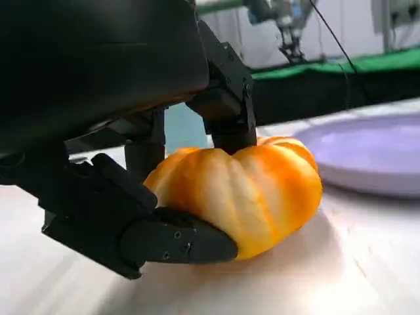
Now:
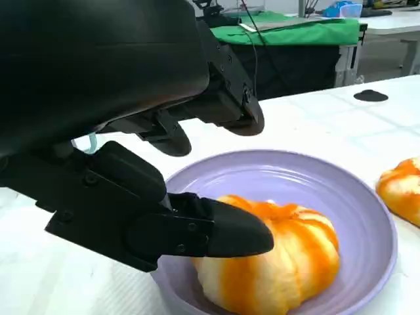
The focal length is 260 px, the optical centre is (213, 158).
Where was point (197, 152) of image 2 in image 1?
hidden
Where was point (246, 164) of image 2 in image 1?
[371, 128]
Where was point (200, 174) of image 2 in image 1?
[327, 134]
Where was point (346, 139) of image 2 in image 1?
out of view
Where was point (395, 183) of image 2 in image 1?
out of view
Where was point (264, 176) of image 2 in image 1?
[394, 136]
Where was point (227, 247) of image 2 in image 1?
on the gripper
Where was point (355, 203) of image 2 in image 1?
out of view
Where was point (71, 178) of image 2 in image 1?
on the gripper
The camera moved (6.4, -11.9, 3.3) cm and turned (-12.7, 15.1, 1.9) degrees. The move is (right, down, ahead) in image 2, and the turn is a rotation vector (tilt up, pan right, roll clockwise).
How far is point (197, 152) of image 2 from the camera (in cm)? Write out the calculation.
Same point in image 1: hidden, so can't triangulate
Estimated depth ≈ 37.3 cm
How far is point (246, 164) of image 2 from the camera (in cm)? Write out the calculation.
Same point in image 1: (371, 128)
Lens distortion: small
Without the rotation = (371, 128) rotated by (12.7, -15.1, -1.9) degrees = (292, 70)
Parallax in y = 70 - 164 = -94 px
Pixels from centre = 70 - 158 = -88 px
Depth = (focal length * move down - pixels from centre * move ahead) / parallax = (260 * (-11.9) - (-88) * 3.3) / (-94) = (-3094 - (-290.4)) / (-94) = -2803.6 / (-94) = 29.8 cm
